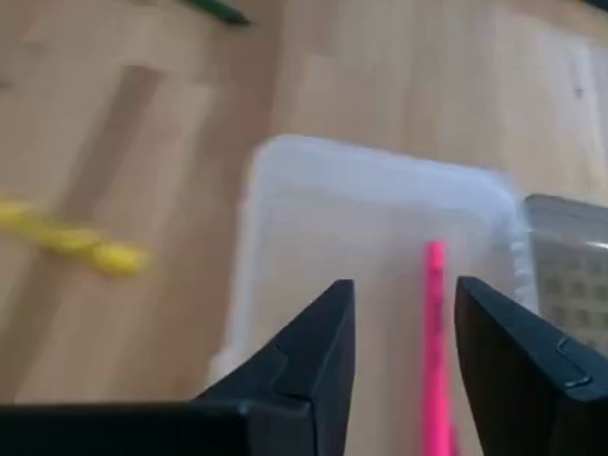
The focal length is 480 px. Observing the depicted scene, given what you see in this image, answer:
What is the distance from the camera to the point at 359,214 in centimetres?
24.3

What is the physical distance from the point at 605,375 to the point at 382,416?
0.160m

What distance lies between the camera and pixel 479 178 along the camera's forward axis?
8.92 inches

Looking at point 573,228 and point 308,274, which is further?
point 573,228

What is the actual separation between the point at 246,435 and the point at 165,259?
186mm

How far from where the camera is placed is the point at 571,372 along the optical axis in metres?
0.059

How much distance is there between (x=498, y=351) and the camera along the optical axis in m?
0.074

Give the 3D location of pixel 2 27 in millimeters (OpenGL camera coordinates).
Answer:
(-141, 94, -238)

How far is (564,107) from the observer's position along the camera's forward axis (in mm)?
327

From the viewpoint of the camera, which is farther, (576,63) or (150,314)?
(576,63)

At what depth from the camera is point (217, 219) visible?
22.7cm

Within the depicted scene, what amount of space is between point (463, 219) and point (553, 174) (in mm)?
97

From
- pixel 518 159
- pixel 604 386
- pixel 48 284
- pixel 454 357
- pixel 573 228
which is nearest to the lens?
pixel 604 386

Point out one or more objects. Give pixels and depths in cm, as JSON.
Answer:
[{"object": "box", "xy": [317, 229], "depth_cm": 23.5}]

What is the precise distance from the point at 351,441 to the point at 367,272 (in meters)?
0.075

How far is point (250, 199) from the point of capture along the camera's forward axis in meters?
0.228

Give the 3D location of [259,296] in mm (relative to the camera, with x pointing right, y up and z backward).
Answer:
(-19, -30, -217)

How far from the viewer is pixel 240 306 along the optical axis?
0.212 metres
